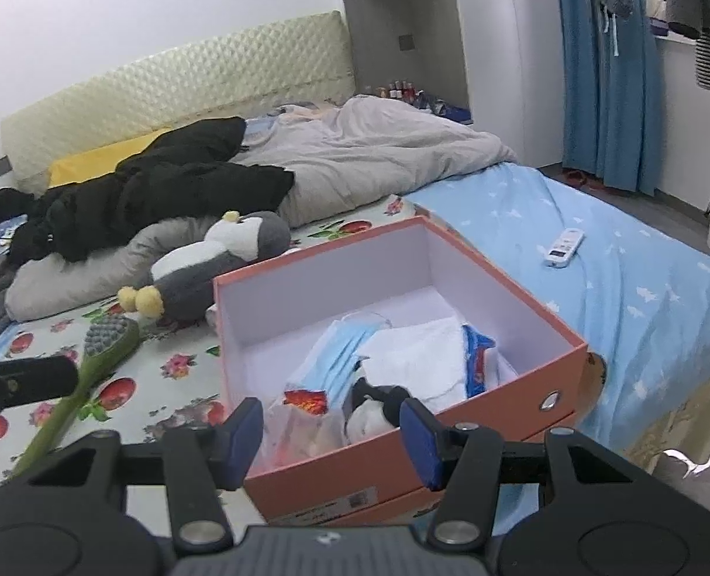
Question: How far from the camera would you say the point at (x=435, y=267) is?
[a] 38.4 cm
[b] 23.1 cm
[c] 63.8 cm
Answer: c

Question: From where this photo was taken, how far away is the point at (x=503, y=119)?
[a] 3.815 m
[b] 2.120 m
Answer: b

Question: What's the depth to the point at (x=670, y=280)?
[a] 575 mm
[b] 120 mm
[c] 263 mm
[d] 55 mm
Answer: a

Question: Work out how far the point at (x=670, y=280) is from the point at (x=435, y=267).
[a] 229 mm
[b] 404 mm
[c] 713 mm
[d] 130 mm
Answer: b

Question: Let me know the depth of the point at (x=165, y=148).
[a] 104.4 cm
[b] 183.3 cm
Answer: a

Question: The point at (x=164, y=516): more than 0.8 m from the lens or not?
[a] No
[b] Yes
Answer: a

